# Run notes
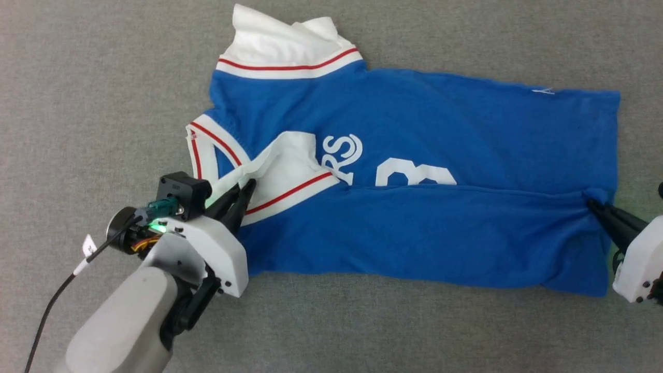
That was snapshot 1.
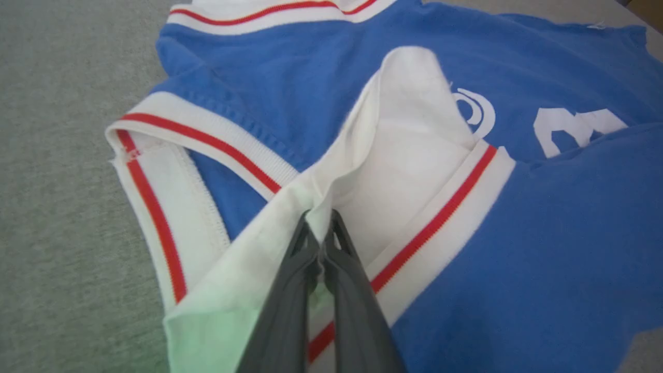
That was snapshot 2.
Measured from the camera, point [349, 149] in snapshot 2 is eleven centimetres away.
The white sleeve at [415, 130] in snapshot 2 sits twelve centimetres from the camera.
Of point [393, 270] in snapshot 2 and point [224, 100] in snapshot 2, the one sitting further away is point [224, 100] in snapshot 2.
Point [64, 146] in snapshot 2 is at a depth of eleven centimetres.
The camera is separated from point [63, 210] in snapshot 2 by ten centimetres.
